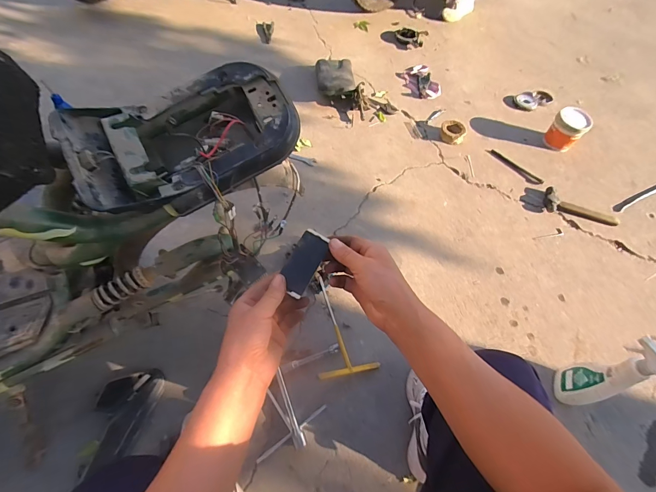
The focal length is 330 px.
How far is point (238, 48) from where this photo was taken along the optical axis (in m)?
1.585

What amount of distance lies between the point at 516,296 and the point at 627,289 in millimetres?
368

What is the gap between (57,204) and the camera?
53.9 cm

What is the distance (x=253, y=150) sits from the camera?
1.614 ft

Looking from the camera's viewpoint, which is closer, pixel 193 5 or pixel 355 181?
pixel 355 181

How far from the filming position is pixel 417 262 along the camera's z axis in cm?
103.1

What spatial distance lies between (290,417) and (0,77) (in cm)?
75.9

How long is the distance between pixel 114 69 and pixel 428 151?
1.424 metres

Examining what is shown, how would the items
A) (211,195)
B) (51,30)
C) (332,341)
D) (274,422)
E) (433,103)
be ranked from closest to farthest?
1. (211,195)
2. (274,422)
3. (332,341)
4. (433,103)
5. (51,30)

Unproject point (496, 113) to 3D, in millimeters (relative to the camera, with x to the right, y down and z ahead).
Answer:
(706, -555, 1382)

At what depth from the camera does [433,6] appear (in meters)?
1.855

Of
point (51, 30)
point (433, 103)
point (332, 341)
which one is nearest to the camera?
point (332, 341)

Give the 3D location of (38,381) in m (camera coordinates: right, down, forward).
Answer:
(-0.651, 0.305, 0.742)

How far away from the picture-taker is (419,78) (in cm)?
147.5

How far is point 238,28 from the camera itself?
165.1 centimetres

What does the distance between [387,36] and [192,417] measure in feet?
6.040

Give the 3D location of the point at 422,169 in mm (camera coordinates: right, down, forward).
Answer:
(347, -281, 1215)

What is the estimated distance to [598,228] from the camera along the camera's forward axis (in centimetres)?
112.6

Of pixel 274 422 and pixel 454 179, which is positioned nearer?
pixel 274 422

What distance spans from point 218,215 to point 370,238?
636 mm

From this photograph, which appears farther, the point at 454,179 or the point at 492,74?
the point at 492,74

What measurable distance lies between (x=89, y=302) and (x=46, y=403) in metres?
0.360

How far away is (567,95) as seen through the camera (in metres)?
1.479
